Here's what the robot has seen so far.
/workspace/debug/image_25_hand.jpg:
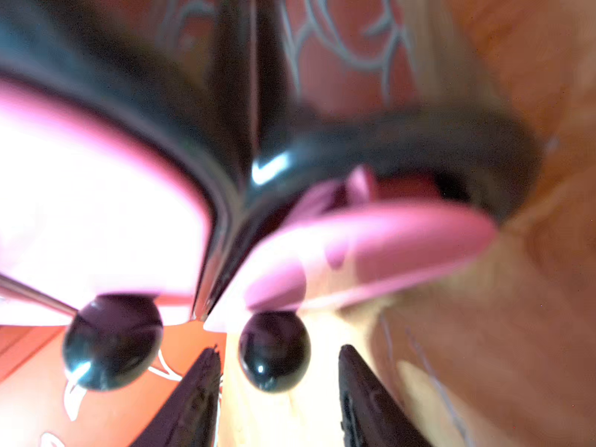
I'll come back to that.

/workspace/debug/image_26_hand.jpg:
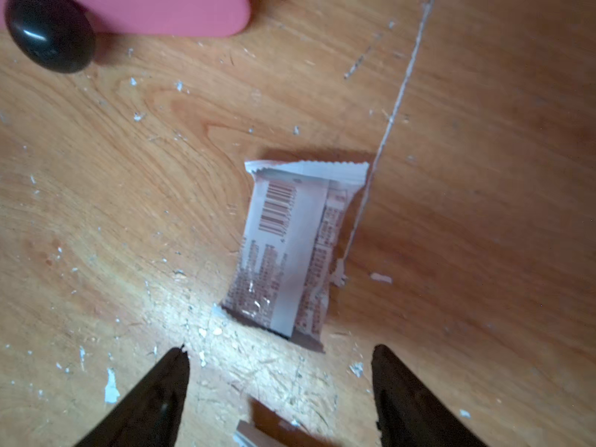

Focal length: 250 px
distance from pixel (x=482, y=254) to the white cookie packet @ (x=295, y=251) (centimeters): 8.3
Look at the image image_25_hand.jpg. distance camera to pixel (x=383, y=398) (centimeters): 7.1
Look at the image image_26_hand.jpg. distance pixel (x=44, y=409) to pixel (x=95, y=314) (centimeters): 6.7
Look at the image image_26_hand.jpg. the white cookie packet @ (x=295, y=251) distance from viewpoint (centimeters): 11.7
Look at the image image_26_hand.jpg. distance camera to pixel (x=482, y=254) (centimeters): 11.9
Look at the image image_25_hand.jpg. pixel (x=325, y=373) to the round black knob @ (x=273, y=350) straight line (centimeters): 6.2
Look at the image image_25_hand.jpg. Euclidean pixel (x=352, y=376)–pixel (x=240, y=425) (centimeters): 26.9
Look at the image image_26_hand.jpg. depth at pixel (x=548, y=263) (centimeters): 11.8
